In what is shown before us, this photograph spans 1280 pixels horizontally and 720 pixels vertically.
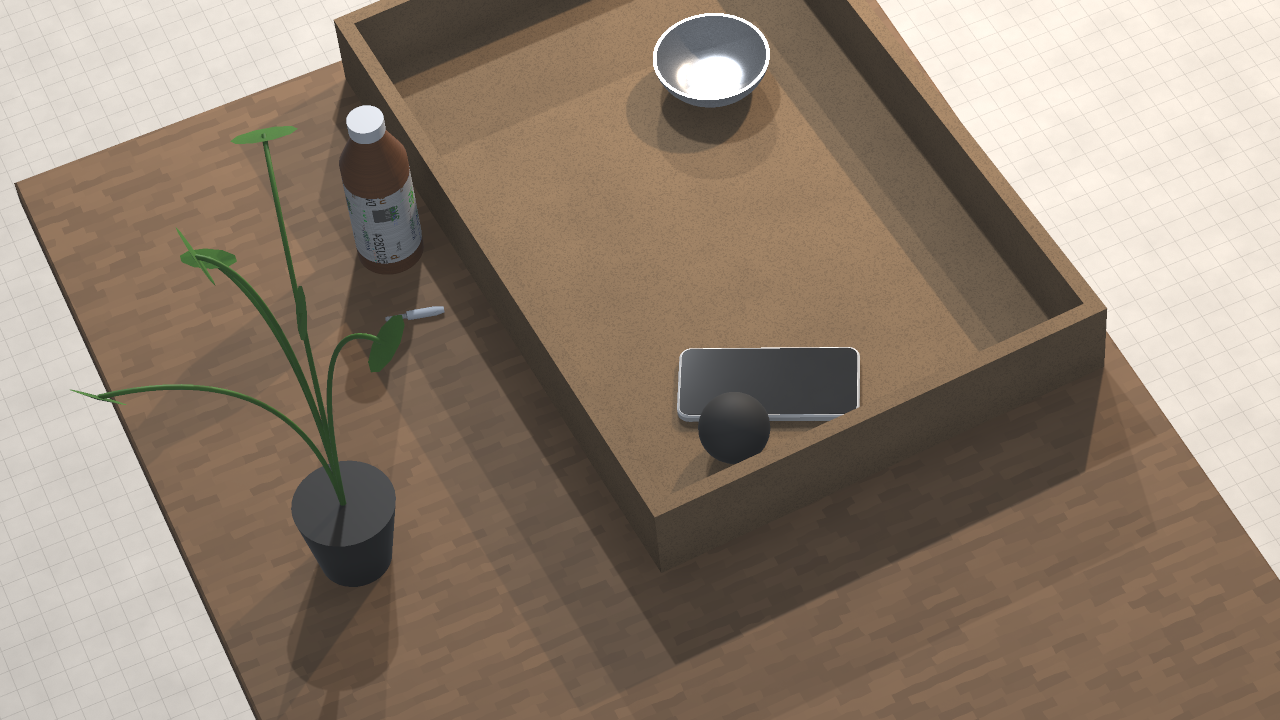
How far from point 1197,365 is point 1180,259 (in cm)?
14.4

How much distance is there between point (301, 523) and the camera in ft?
8.92

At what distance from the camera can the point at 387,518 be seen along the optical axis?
2.72 m

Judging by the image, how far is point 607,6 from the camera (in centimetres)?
312.4

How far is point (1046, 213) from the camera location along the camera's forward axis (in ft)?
12.68

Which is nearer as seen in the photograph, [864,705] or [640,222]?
[864,705]

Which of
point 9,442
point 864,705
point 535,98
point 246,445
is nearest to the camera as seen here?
point 864,705

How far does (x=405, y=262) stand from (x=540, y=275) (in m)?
0.11

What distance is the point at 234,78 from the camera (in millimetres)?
4075

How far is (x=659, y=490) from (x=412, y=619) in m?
0.22

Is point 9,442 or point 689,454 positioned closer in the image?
point 689,454

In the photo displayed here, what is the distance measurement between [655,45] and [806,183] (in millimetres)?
208

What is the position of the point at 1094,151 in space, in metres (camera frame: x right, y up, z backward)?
(0.500, 0.229, -3.915)

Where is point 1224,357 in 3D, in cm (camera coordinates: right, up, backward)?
(61.3, 0.3, -372.9)

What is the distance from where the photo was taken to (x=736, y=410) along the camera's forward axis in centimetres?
277.3

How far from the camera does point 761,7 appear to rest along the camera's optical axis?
311.0 cm

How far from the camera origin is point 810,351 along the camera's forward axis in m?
2.86
